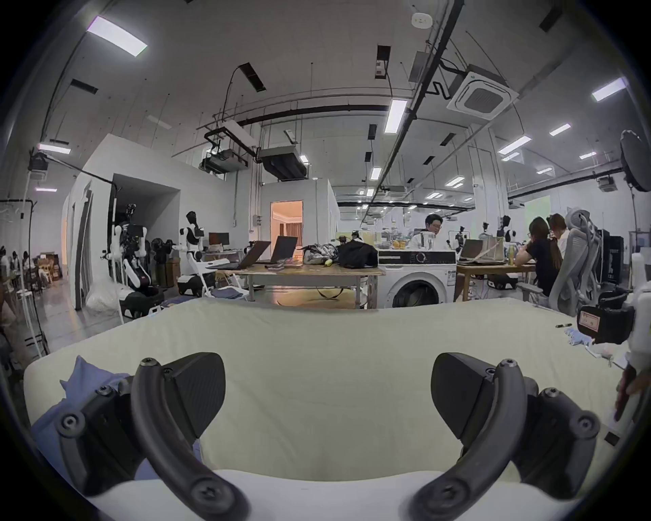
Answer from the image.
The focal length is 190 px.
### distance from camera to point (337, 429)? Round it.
Its depth is about 24 cm.

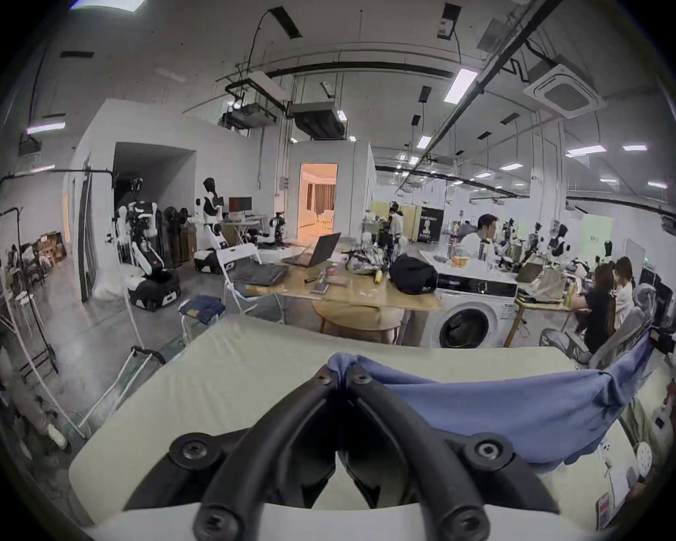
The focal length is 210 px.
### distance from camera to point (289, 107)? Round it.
Its depth is about 397 cm.

